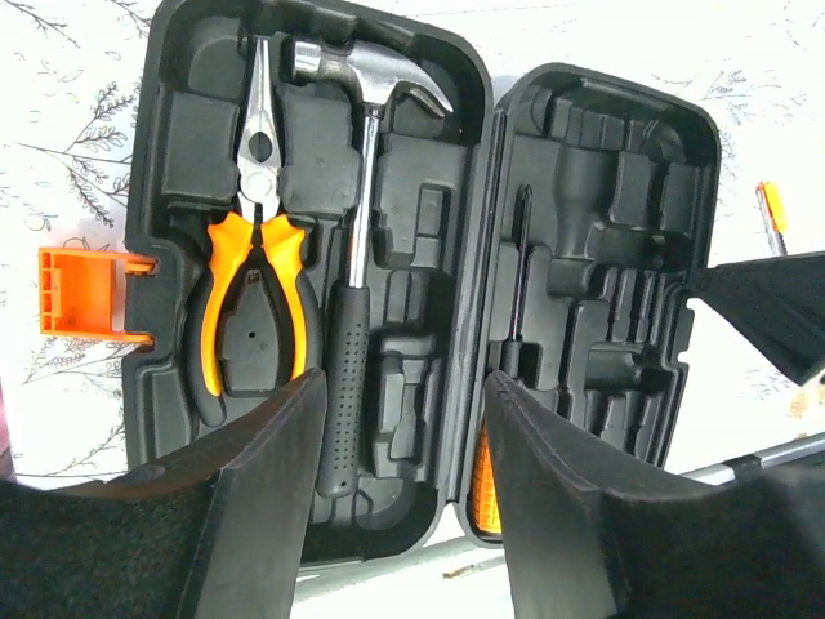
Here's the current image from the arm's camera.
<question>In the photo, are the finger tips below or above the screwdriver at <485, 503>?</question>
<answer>Above.</answer>
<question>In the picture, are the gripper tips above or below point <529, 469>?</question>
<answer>Above.</answer>
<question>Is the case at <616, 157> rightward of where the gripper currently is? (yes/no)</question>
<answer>Yes.</answer>
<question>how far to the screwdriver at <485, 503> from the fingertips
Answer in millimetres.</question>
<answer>About 152 millimetres.</answer>
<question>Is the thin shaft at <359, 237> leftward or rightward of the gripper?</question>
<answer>Left.</answer>
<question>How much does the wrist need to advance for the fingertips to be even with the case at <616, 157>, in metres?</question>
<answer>About 0.164 metres.</answer>
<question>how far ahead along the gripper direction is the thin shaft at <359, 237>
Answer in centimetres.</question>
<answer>About 9.4 centimetres.</answer>
